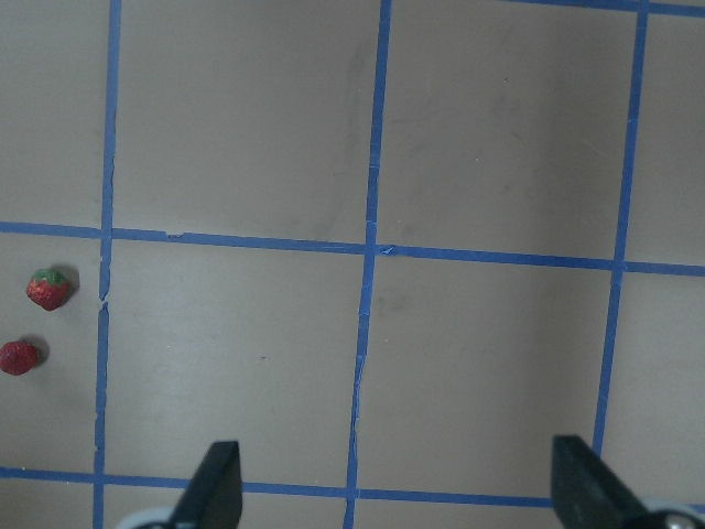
<question>I want to know how far the point at [6, 268] is from the camera.
A. 176 cm
B. 24 cm
C. 47 cm
D. 91 cm</question>
<answer>C</answer>
<question>I want to know how far the point at [433, 173] is from the camera.
A. 13 cm
B. 47 cm
C. 25 cm
D. 88 cm</question>
<answer>B</answer>
<question>I want to know how far the point at [138, 227] is from the camera.
A. 47 cm
B. 82 cm</question>
<answer>A</answer>
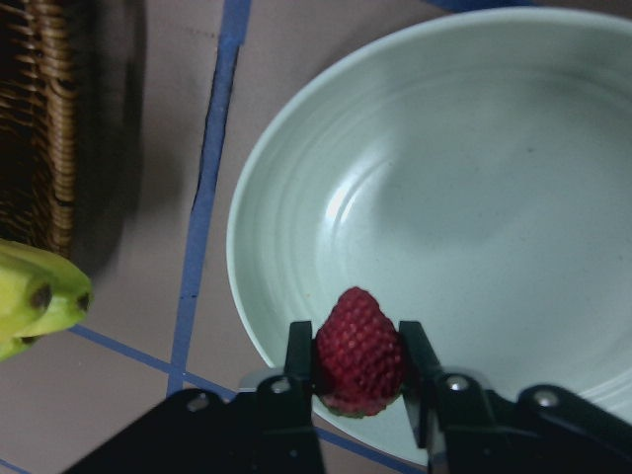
<question>I want to know how far the point at [23, 316] is from the camera.
A. 3 cm
B. 14 cm
C. 7 cm
D. 2 cm</question>
<answer>B</answer>
<question>I want to know how far the point at [561, 171] is from the camera.
A. 11 cm
B. 7 cm
C. 15 cm</question>
<answer>C</answer>
<question>I want to know how far the point at [293, 374] is from the camera.
A. 7 cm
B. 12 cm
C. 19 cm
D. 5 cm</question>
<answer>B</answer>
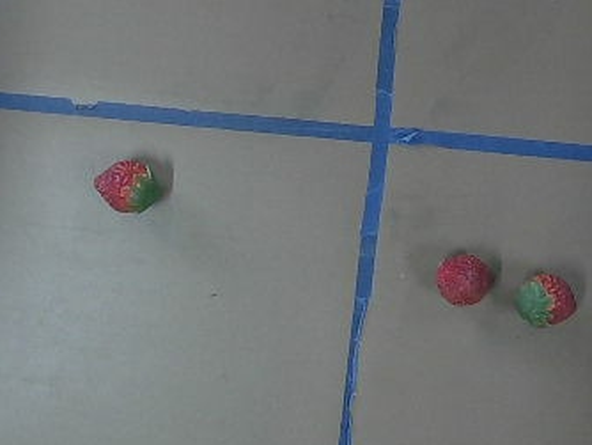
<question>I want to know how far the point at [458, 288] is from the camera.
A. 17 cm
B. 48 cm
C. 80 cm
D. 28 cm</question>
<answer>B</answer>
<question>I want to know how far the point at [366, 13] is from the camera.
A. 467 cm
B. 48 cm
C. 103 cm
D. 219 cm</question>
<answer>B</answer>
<question>I want to know how far the point at [77, 213] is from the camera.
A. 25 cm
B. 35 cm
C. 51 cm
D. 73 cm</question>
<answer>C</answer>
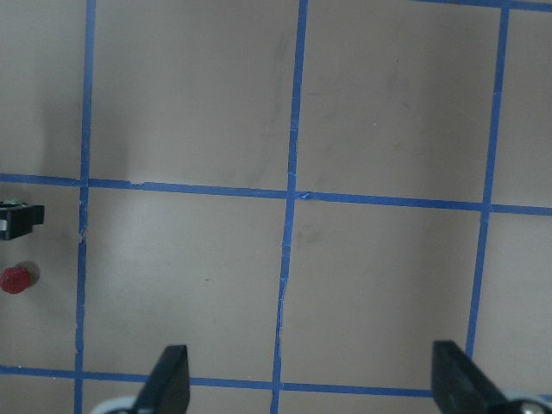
<question>I want to know how far the point at [15, 168] is from the camera.
A. 77 cm
B. 28 cm
C. 46 cm
D. 128 cm</question>
<answer>C</answer>
<question>I want to know how far the point at [382, 261] is from the camera.
A. 15 cm
B. 27 cm
C. 48 cm</question>
<answer>C</answer>
<question>I want to know how far the point at [105, 15] is from the camera.
A. 92 cm
B. 45 cm
C. 22 cm
D. 187 cm</question>
<answer>B</answer>
